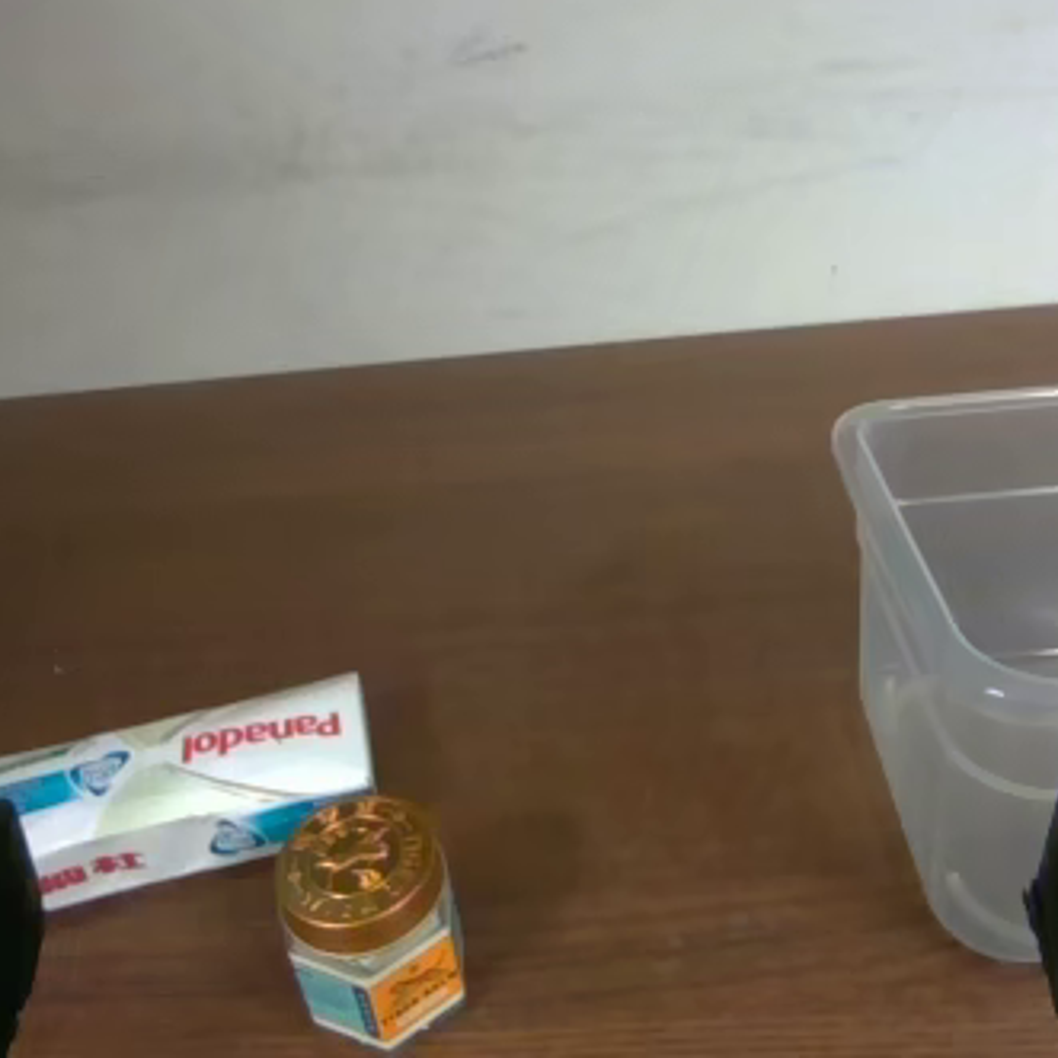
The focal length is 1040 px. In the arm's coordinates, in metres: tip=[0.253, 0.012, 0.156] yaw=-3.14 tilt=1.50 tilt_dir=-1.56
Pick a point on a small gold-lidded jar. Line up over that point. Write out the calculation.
Small gold-lidded jar: at (362, 880)
Spot straight below the gripper: below the picture
Offset right in the picture ≈ -0.054 m
Offset up in the picture ≈ 0.095 m
Picture right, in the arm's axes = (cos(yaw), sin(yaw)) = (cos(-3.14), sin(-3.14)) = (-1.000, -0.002)
Picture up, in the arm's axes = (-sin(yaw), cos(yaw)) = (0.002, -1.000)
Move = offset right * picture right + offset up * picture up = -0.054 * (-1.000, -0.002) + 0.095 * (0.002, -1.000) = (0.054, -0.095) m
Target = tip + move = (0.253, 0.012) + (0.054, -0.095) = (0.307, -0.083) m
Length of the move = sqrt(0.054^2 + (-0.095)^2) = 0.109 m
Lined up before the move (within 0.02 m)? 0.109 >= 0.02, so no
